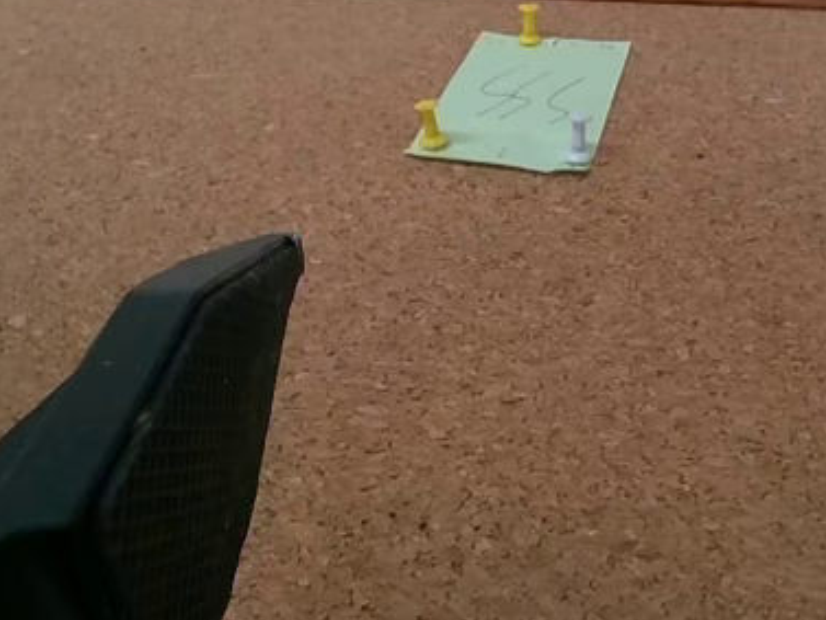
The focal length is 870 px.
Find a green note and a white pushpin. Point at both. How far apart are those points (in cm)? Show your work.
Green note: pixel (511, 99), depth: about 24.9 cm
White pushpin: pixel (579, 154), depth: about 22.3 cm
Difference in the image plane: about 2.4 cm
Depth difference = 24.9 - 22.3 = 2.6 cm
Distance = sqrt(difference in the image plane^2 + depth difference^2) = sqrt(2.4^2 + 2.6^2) = 3.5 cm
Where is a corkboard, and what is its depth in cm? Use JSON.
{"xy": [610, 450], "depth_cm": 15.0}
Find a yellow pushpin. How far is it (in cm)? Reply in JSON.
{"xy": [434, 139], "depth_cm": 23.1}
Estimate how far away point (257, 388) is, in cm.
8.7
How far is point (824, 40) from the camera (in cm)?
27.1
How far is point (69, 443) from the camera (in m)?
0.061
